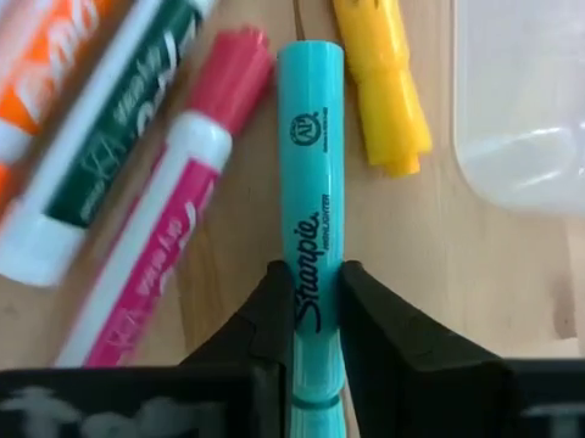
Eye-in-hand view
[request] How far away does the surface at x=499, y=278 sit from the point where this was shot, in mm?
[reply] Looks like 131 millimeters.
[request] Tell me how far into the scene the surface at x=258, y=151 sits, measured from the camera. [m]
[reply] The camera is 0.116 meters from the surface at x=258, y=151.
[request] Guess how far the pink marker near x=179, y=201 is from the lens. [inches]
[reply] Depth: 3.8 inches.
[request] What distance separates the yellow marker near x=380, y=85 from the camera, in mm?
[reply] It's 114 millimeters away.
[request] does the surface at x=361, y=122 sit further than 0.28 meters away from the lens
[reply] No.
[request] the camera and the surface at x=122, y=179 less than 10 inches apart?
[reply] Yes.
